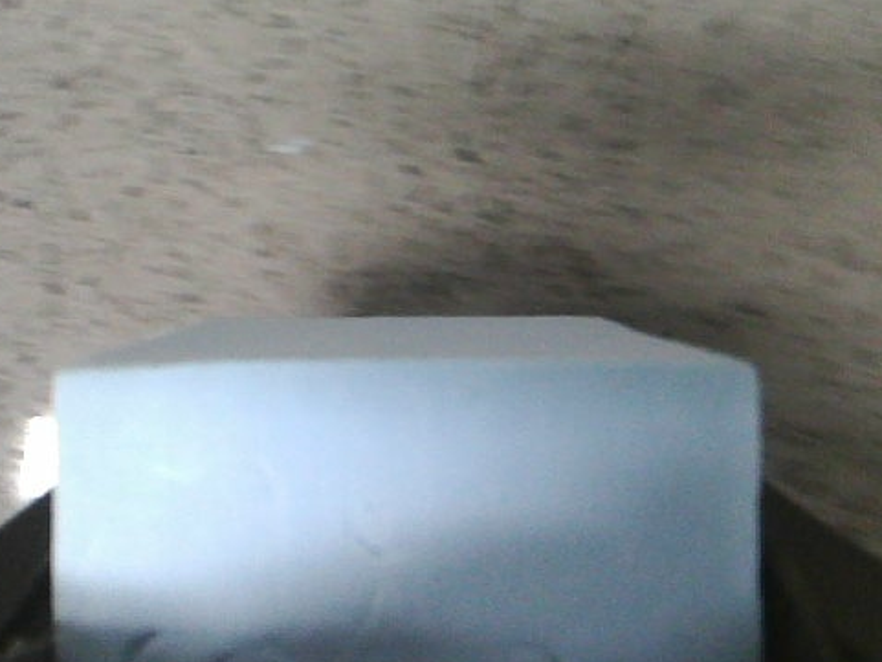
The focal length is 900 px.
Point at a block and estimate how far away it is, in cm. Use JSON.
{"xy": [303, 501], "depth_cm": 7.4}
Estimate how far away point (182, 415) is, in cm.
7.4
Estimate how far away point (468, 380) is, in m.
0.076
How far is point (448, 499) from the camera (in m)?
0.075
